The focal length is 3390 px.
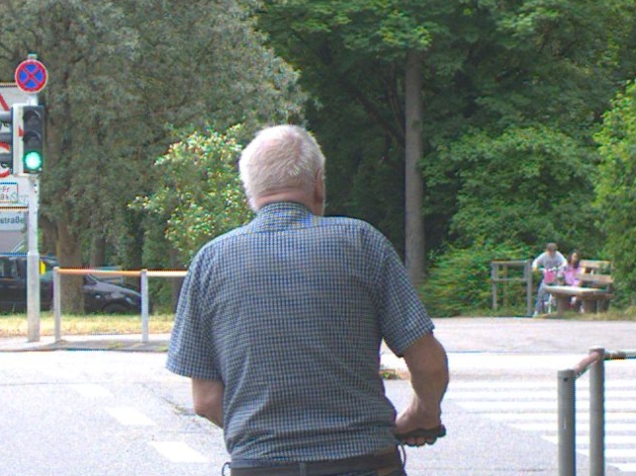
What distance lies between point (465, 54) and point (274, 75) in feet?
30.0

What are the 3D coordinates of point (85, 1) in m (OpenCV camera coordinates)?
(-3.45, -3.49, 50.23)

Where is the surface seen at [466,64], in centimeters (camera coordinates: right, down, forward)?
(268, -310, 6144)

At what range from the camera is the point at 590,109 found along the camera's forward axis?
6219cm

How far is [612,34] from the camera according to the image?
205ft

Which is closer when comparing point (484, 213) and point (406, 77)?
point (484, 213)

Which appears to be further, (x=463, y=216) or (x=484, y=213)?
(x=463, y=216)

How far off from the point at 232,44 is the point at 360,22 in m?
8.56

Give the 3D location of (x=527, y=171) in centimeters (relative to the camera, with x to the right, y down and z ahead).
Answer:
(375, -119, 6095)

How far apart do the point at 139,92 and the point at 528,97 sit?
13.1m

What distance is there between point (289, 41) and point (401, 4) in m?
7.92

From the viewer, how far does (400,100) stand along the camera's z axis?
6420cm

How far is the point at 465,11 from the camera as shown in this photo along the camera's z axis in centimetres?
6107

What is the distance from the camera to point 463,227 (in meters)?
65.1

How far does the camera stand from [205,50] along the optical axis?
5179cm

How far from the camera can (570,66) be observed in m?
61.7

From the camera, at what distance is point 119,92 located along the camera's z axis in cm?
5089

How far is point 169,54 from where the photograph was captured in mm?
51056

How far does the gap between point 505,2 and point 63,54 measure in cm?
1238

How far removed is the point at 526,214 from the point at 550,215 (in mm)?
508
